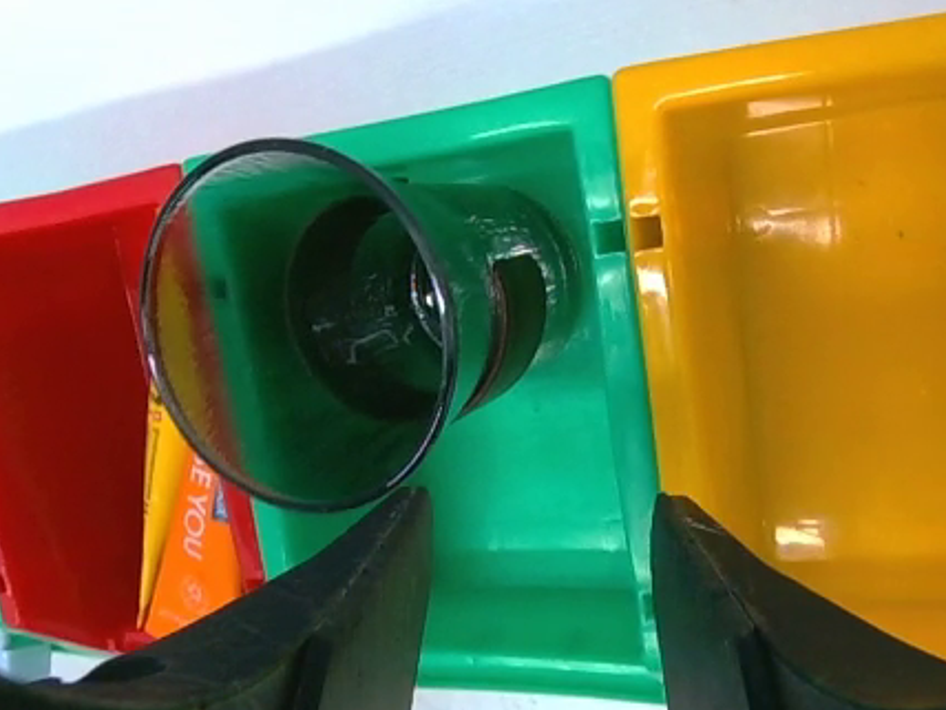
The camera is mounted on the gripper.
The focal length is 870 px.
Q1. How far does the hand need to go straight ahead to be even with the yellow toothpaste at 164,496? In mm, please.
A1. 94 millimetres from the fingertips.

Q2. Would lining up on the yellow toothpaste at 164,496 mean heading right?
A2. no

